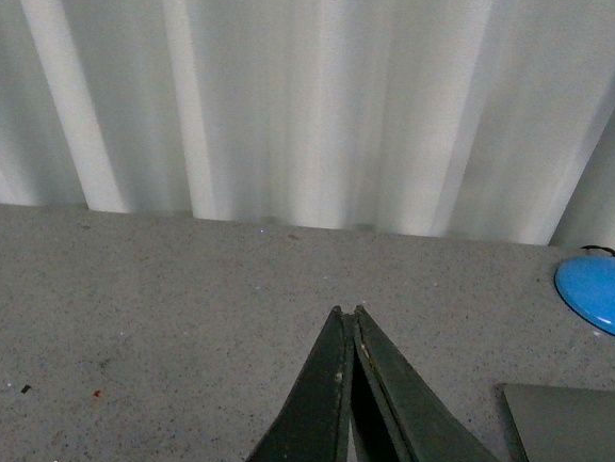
Q: Need to know the nearer one: pixel <278, 303> or pixel <386, 387>.
A: Pixel <386, 387>.
Q: Can you measure pixel <551, 352> to pixel <278, 303>?
A: 28.6 cm.
Q: At what distance from the camera does pixel <539, 31> appear?
A: 46.0 cm.
Q: How far is pixel <539, 75> from me, looking through this camera?
A: 48.9 cm.
Q: Depth reading at pixel <441, 328>?
A: 45.0 cm.
Q: How far does the camera sit from pixel <35, 286>?
A: 47.1 cm.
